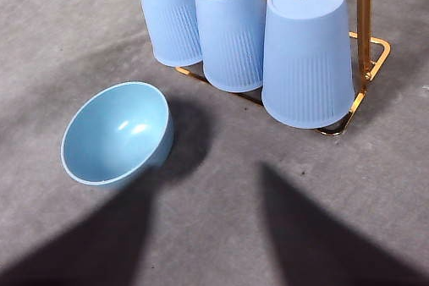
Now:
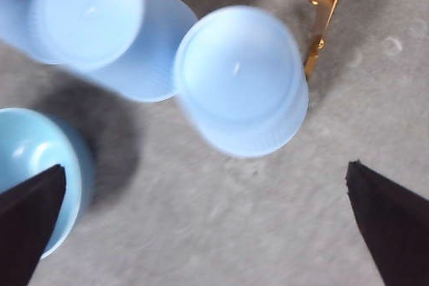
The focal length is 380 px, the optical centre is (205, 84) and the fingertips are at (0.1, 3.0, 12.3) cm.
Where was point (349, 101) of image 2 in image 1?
[391, 126]
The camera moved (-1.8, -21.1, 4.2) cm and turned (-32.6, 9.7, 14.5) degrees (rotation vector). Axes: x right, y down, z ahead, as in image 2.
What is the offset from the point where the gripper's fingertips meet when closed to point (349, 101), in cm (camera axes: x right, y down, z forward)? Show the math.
Match in image 1: (391, 126)
Lens distortion: small
Corrected for the turn = (391, 126) rotated by (32.6, -9.7, -14.5) degrees = (311, -143)
Disparity in y = -143 − 101 = -244 px
Pixels from centre = -143 − 84 = -227 px
Depth = (focal length × move down − pixels from centre × move ahead) ÷ disparity = (380 × (-21.1) − (-227) × 4.2) ÷ (-244) = (-8018 − (-953.4)) ÷ (-244) = -7064.6 ÷ (-244) = 29.0 cm
Right of the camera = (x − centre x) × depth ÷ focal length = (349 − 205) × 29.0 ÷ 380 = 11.0 cm
Down from the camera = (y − centre y) × depth ÷ focal length = (101 − 84) × 29.0 ÷ 380 = 1.3 cm
Offset = (right, down, depth) − fingertips = (11.0, 1.3, 29.0) − (0.1, 3.0, 12.3) = (10.9, -1.7, 16.7) cm
Between the fingers? no
